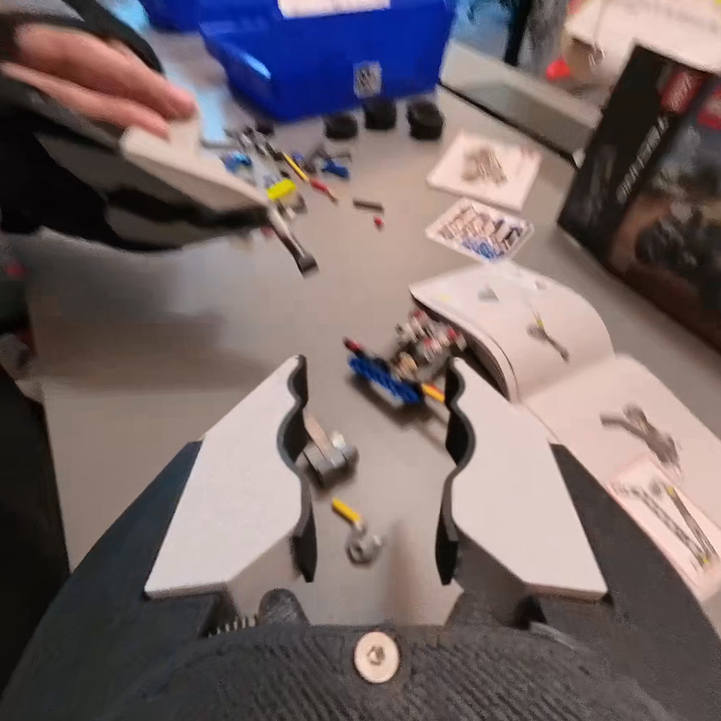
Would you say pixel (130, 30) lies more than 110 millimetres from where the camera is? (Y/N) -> Y.
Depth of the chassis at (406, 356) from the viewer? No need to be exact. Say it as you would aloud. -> Two hundred fifty-nine millimetres.
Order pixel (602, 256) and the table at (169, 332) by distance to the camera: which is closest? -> The table at (169, 332).
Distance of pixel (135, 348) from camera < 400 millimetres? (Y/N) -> Y.
